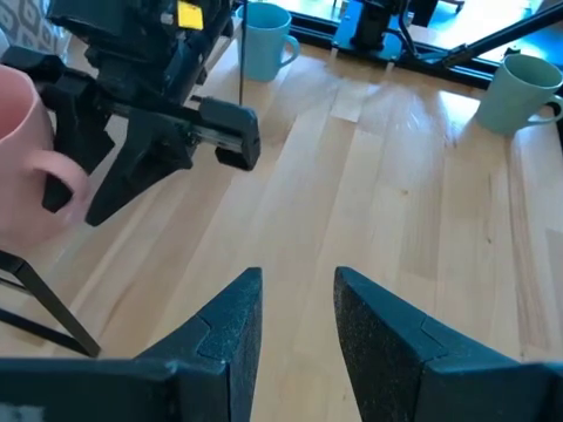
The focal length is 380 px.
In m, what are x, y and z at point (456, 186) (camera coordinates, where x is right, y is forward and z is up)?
(0.253, 0.563, 0.035)

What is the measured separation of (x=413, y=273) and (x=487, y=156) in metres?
0.274

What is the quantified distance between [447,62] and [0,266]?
74.8cm

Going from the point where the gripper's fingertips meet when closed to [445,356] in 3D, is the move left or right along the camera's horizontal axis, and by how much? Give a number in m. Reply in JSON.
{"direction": "right", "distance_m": 0.021}

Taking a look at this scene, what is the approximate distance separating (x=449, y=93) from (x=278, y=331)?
0.554 metres

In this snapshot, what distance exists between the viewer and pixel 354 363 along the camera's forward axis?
0.088 meters

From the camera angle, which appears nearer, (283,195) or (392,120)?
(283,195)

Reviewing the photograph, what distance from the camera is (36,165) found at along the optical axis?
21.5cm

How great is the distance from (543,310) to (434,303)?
0.437 feet

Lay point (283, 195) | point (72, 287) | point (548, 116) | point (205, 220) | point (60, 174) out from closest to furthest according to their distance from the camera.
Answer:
point (60, 174) < point (72, 287) < point (205, 220) < point (283, 195) < point (548, 116)

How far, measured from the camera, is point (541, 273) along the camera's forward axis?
1.608 feet

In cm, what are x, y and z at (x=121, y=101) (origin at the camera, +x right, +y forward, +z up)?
(-10.8, 24.9, 7.4)

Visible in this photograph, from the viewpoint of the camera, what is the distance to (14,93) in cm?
22.8

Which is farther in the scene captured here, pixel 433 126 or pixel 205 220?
pixel 433 126

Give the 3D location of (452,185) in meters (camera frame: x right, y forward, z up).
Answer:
(0.246, 0.563, 0.036)

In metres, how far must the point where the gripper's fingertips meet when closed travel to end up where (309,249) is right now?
0.361

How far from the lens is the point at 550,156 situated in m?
0.633

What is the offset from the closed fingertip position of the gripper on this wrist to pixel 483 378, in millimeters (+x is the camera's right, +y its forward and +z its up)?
(20, -63, 0)

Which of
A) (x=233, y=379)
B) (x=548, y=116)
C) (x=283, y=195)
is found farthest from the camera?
(x=548, y=116)

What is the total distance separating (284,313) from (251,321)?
1.147ft

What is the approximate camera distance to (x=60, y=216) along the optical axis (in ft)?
0.840

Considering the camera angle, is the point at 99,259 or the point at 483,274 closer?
the point at 99,259

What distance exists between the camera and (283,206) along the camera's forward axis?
1.649 ft

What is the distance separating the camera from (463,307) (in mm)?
447

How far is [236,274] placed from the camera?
435 millimetres

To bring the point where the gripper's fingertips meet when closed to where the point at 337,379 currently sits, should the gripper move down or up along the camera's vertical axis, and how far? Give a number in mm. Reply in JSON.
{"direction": "down", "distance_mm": 149}

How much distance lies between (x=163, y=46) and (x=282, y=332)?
0.297 m
